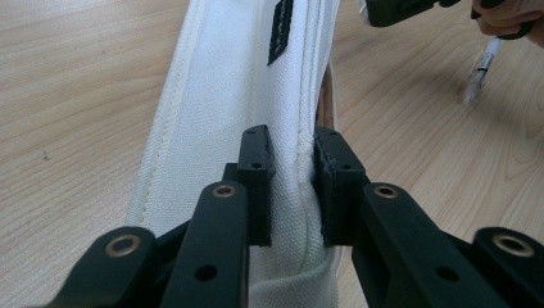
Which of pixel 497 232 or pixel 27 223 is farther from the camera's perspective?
pixel 27 223

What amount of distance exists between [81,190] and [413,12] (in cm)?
23.2

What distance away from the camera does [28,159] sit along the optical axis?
14.3cm

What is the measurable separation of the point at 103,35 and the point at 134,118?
0.230 feet

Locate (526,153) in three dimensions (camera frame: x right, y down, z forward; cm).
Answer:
(23.5, -0.1, 25.6)

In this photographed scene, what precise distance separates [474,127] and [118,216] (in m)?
0.291

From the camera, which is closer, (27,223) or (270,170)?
(270,170)

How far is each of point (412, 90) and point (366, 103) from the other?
0.057m

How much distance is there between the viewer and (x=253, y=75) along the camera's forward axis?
0.631 feet

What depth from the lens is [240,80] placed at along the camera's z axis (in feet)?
0.623

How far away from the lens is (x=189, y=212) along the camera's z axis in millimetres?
147

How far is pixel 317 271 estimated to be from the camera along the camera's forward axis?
88mm

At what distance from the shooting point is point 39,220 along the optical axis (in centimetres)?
13.4

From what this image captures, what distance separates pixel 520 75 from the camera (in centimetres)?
31.5

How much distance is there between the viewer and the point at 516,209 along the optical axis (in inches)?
8.71

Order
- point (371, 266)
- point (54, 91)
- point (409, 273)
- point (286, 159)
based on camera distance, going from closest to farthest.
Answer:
1. point (409, 273)
2. point (371, 266)
3. point (286, 159)
4. point (54, 91)

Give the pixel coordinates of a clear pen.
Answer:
(480, 72)

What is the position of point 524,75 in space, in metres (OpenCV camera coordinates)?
(0.289, -0.091, 0.317)
